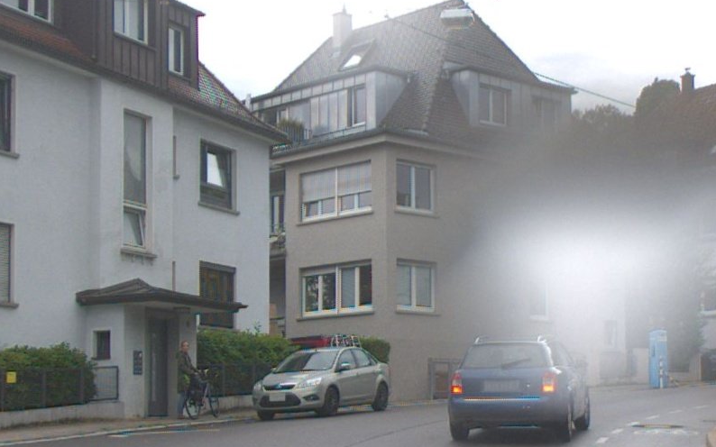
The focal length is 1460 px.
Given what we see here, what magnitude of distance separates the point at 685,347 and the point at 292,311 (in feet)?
50.1

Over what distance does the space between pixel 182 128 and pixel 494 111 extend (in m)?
16.1

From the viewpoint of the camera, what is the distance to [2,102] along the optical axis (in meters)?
31.4

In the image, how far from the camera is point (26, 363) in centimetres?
2954

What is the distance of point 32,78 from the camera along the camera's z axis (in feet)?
104

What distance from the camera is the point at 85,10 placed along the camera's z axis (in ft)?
111

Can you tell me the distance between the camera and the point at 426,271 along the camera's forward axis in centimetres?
4675

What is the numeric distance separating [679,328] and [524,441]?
1383 inches

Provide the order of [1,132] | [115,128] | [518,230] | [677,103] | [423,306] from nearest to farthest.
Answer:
[1,132], [115,128], [423,306], [518,230], [677,103]

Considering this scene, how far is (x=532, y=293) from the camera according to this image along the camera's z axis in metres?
49.7

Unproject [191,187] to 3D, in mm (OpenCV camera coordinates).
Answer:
(-4173, -861, 37063)

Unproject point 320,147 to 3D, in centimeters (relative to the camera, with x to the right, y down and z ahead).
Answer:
(-119, -235, 4775)

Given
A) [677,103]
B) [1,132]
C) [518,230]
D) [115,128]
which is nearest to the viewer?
[1,132]

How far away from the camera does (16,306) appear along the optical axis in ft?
101

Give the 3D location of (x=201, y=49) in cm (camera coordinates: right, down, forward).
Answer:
(-411, -437, 3916)

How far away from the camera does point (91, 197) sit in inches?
1306

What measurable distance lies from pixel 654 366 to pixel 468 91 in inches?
423

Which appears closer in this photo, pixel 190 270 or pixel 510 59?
pixel 190 270

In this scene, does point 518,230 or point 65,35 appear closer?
point 65,35

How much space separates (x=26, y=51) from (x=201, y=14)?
8.54m

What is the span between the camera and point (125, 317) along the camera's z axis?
32.5m

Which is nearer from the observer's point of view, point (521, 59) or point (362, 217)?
point (362, 217)

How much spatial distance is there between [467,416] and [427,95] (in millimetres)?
29960
